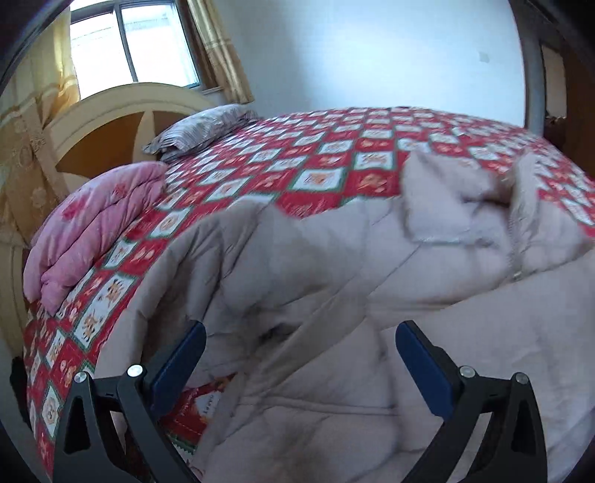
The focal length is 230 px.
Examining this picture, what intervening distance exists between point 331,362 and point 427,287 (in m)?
0.098

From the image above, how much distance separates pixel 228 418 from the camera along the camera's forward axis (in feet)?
0.392

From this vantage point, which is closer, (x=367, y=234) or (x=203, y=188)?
(x=367, y=234)

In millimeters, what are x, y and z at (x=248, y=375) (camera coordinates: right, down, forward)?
(-35, 83, 141)

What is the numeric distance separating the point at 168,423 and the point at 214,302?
4.97 inches

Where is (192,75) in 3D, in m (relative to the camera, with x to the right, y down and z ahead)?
(-0.780, -1.312, 1.138)

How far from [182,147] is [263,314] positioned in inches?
35.14

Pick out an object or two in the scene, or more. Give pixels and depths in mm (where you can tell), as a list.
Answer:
- striped pillow [201, 128]: 841 mm
- headboard [112, 112]
- folded pink quilt [86, 230]
- large pale beige quilted coat [353, 282]: 181 mm

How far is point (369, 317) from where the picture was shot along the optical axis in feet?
0.507

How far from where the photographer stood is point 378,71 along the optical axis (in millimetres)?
1283

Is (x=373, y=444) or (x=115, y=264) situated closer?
(x=373, y=444)

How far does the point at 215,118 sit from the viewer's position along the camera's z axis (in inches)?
35.64

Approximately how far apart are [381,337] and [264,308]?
90 mm

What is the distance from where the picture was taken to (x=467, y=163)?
349 millimetres

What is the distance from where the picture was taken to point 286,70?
148.0 cm

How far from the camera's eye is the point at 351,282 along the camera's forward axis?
181 millimetres

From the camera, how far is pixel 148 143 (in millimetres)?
880

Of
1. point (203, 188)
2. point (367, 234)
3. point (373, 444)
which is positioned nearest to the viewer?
point (373, 444)
